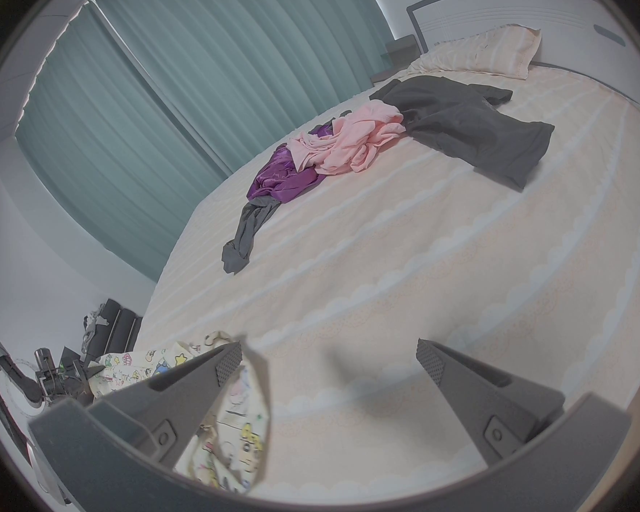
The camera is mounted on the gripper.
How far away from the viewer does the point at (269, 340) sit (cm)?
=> 20 centimeters
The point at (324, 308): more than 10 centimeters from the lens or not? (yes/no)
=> yes
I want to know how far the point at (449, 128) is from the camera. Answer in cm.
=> 20 centimeters
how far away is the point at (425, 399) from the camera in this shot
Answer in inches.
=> 4 inches
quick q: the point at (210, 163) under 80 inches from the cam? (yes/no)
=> yes
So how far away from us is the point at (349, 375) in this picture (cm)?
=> 14 centimeters
